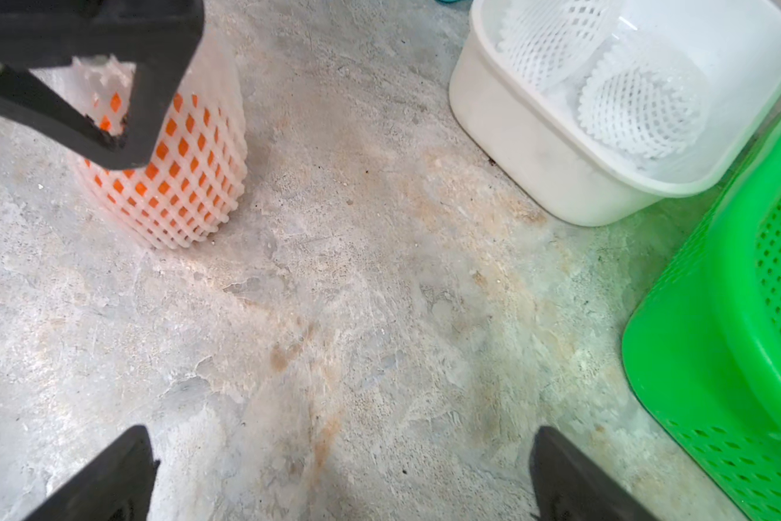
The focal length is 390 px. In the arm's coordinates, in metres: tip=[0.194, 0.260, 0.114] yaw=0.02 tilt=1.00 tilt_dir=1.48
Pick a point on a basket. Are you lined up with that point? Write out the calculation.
Basket: pixel (768, 342)
Spot straight below the gripper: (300, 454)
Gap right in the image: about 0.149 m
Gap up in the image: about 0.030 m
Image right, in the arm's axes = (cos(yaw), sin(yaw)) = (cos(0.02), sin(0.02)) = (1.000, 0.020)
Image up, in the arm's axes = (-sin(yaw), cos(yaw)) = (-0.020, 1.000)
Move = gap right * image right + gap up * image up = 0.149 * (1.000, 0.020) + 0.030 * (-0.020, 1.000) = (0.148, 0.033) m
Goal = tip + move = (0.194, 0.260) + (0.148, 0.033) = (0.342, 0.293) m
Length of the move = sqrt(0.148^2 + 0.033^2) = 0.152 m
Lined up (within 0.02 m)? 0.152 >= 0.02, so no
